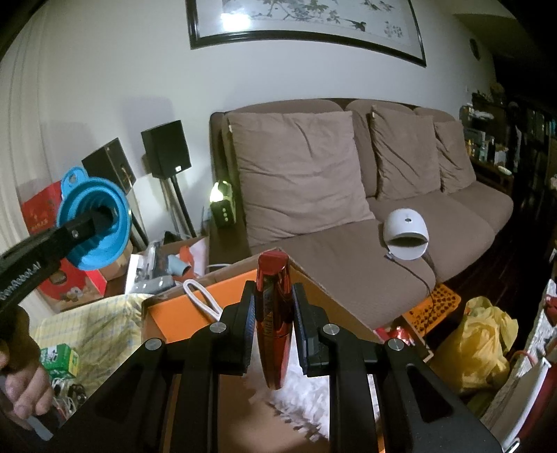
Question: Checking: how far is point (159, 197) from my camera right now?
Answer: 39.1in

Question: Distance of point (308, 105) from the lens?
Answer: 33.6in

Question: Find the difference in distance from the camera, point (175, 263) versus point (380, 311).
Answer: 6.9in

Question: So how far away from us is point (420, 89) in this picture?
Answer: 42.2in

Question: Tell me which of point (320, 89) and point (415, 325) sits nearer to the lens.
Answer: point (415, 325)

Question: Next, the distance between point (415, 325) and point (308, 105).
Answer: 41.4in

